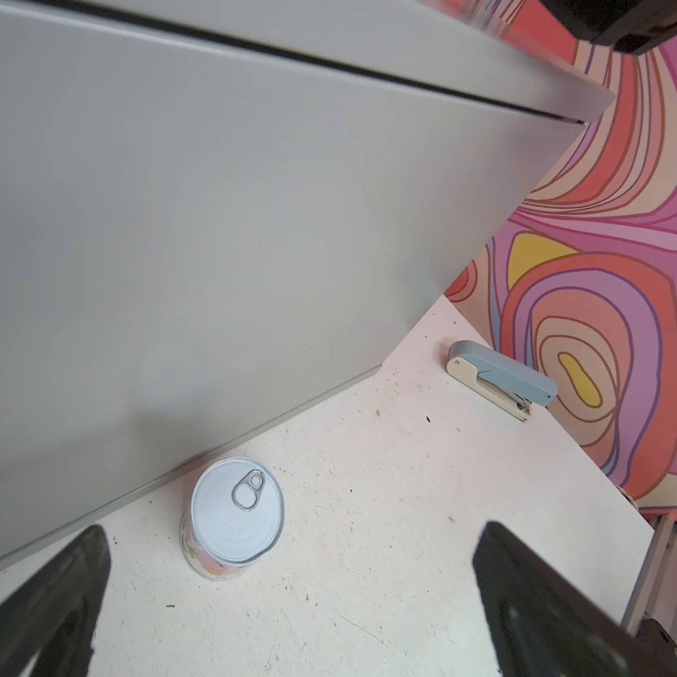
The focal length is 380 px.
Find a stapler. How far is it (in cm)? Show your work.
Pixel: (511, 384)
Edges: (449, 352), (545, 404)
Size in pixels = √((545 - 449)² + (404 - 352)²) = 109 px
Physical size ≈ 15.1 cm
Distance = focal length × physical size / size in pixels = 380 × 15.1 / 109 = 52.6 cm
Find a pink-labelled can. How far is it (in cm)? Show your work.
Pixel: (233, 515)
Edges: (189, 502), (278, 538)
Size in pixels = √((278 - 189)² + (538 - 502)²) = 96 px
Physical size ≈ 7.3 cm
Distance = focal length × physical size / size in pixels = 380 × 7.3 / 96 = 28.9 cm
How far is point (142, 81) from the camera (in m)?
0.091
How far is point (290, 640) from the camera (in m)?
0.307
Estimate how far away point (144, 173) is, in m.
0.109
